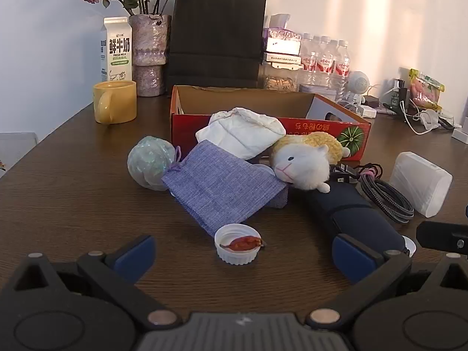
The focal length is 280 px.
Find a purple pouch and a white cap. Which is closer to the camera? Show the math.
Purple pouch: at (224, 184), depth ≈ 28.4 cm
White cap: at (238, 258), depth ≈ 23.3 cm
Depths: 23.3 < 28.4
Closer: white cap
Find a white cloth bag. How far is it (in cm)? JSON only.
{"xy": [243, 132], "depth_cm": 35.5}
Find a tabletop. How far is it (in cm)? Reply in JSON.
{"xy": [60, 188], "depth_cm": 30.5}
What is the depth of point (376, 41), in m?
0.86
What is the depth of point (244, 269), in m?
0.23
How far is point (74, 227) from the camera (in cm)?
24.7
